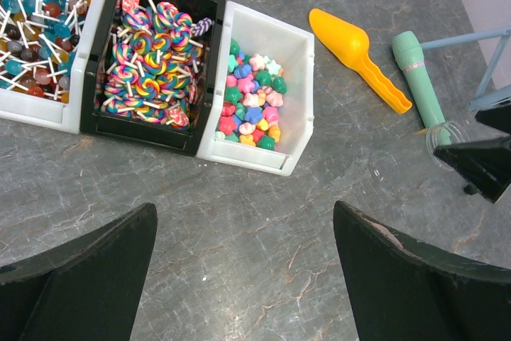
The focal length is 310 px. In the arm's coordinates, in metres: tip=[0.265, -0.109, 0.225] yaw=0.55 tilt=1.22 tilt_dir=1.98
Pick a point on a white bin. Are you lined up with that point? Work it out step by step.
White bin: at (299, 85)
Where the gripper would land if lowered vertically: (175, 245)
Offset right in the image ~ 0.131 m
Offset up in the image ~ 0.192 m
Image right, in the arm's axes = (cos(yaw), sin(yaw)) = (cos(0.55), sin(0.55)) = (0.853, 0.523)
Image up, in the arm's axes = (-sin(yaw), cos(yaw)) = (-0.523, 0.853)
Move = offset right * image right + offset up * image up = 0.131 * (0.853, 0.523) + 0.192 * (-0.523, 0.853) = (0.011, 0.232) m
Target = tip + move = (0.265, -0.109) + (0.011, 0.232) = (0.276, 0.123) m
Distance to move = sqrt(0.011**2 + 0.232**2) = 0.232 m
Lined up (within 0.02 m)? 0.232 >= 0.02, so no
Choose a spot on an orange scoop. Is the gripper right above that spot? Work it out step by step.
Orange scoop: at (357, 53)
Where the gripper would land if lowered vertically: (175, 245)
Offset right in the image ~ 0.264 m
Offset up in the image ~ 0.302 m
Image right, in the arm's axes = (cos(yaw), sin(yaw)) = (cos(0.55), sin(0.55)) = (0.853, 0.523)
Image up, in the arm's axes = (-sin(yaw), cos(yaw)) = (-0.523, 0.853)
Move = offset right * image right + offset up * image up = 0.264 * (0.853, 0.523) + 0.302 * (-0.523, 0.853) = (0.067, 0.396) m
Target = tip + move = (0.265, -0.109) + (0.067, 0.396) = (0.332, 0.287) m
Distance to move = sqrt(0.067**2 + 0.396**2) = 0.402 m
Lined up (within 0.02 m)? 0.402 >= 0.02, so no
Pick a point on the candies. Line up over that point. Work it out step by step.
Candies: at (250, 99)
Where the gripper would land if lowered vertically: (175, 245)
Offset right in the image ~ 0.077 m
Offset up in the image ~ 0.178 m
Image right, in the arm's axes = (cos(yaw), sin(yaw)) = (cos(0.55), sin(0.55)) = (0.853, 0.523)
Image up, in the arm's axes = (-sin(yaw), cos(yaw)) = (-0.523, 0.853)
Move = offset right * image right + offset up * image up = 0.077 * (0.853, 0.523) + 0.178 * (-0.523, 0.853) = (-0.027, 0.192) m
Target = tip + move = (0.265, -0.109) + (-0.027, 0.192) = (0.238, 0.083) m
Distance to move = sqrt((-0.027)**2 + 0.192**2) = 0.194 m
Lined up before moving (within 0.02 m)? 0.194 >= 0.02, so no
